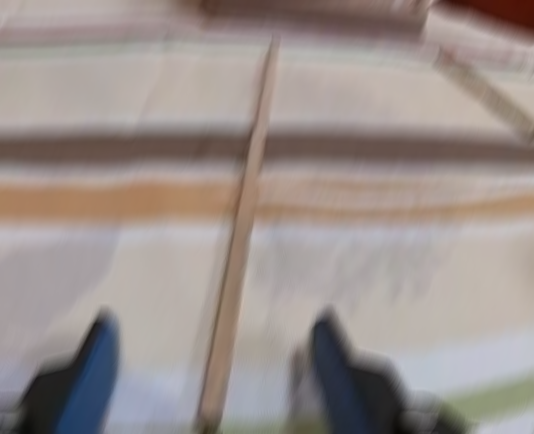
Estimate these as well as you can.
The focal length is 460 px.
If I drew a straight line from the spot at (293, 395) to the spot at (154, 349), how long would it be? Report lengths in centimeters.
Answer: 4.3 cm
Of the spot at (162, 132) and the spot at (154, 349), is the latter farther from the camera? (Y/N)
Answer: N
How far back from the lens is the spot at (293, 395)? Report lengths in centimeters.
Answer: 12.5 cm
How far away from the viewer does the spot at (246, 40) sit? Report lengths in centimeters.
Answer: 30.0 cm
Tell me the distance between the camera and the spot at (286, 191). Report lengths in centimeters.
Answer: 18.9 cm
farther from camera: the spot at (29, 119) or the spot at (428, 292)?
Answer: the spot at (29, 119)
